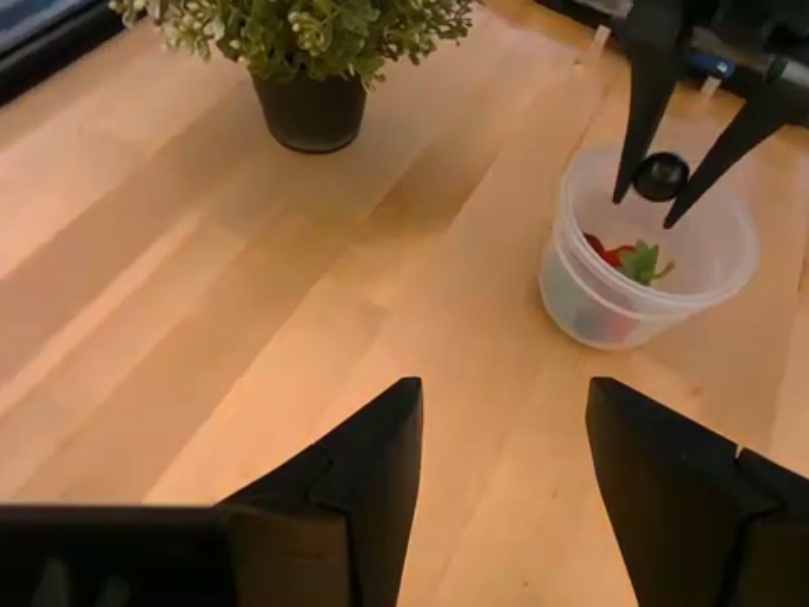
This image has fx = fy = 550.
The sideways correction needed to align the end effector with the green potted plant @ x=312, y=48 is three inches left.
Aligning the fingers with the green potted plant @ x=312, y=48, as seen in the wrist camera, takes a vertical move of three inches up.
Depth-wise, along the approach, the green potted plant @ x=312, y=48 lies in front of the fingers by six inches.
